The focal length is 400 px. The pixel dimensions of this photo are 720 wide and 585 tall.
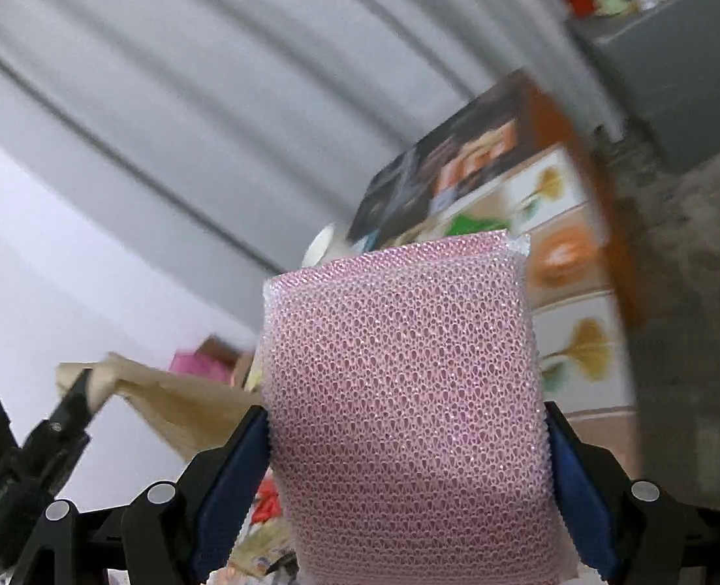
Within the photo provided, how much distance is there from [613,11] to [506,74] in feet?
1.100

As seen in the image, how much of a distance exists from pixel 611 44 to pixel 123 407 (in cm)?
206.7

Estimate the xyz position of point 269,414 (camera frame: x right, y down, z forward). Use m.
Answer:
(-0.027, 0.035, 0.110)

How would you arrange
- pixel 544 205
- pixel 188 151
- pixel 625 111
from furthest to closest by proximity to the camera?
1. pixel 188 151
2. pixel 625 111
3. pixel 544 205

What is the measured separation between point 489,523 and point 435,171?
761 millimetres

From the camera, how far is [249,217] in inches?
56.51

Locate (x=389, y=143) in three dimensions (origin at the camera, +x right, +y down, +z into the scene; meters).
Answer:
(0.078, -0.432, 1.100)

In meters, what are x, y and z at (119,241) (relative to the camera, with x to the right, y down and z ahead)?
(-0.871, -0.186, 1.247)

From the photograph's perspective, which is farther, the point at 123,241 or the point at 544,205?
the point at 123,241

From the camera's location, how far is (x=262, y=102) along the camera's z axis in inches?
42.06

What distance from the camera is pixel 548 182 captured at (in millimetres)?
356

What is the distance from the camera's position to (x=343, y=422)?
0.101 meters

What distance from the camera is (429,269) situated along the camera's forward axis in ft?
0.338

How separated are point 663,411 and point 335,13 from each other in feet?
3.613

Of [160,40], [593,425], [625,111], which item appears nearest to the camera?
[593,425]

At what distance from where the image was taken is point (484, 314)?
0.313 feet

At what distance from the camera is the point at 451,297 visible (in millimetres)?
99

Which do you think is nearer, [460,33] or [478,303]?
[478,303]

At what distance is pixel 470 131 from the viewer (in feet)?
2.462

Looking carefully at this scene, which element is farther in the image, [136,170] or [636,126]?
[136,170]

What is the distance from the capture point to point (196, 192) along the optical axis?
4.534 feet
